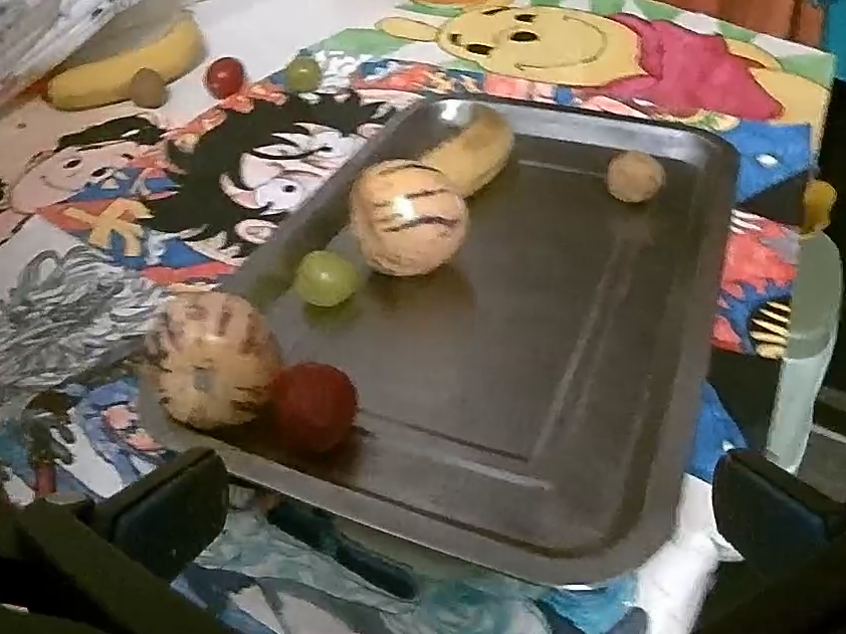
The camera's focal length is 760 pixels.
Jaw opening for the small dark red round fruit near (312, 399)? 29 mm
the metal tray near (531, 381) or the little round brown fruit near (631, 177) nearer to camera the metal tray
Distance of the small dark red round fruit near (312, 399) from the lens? 250 mm
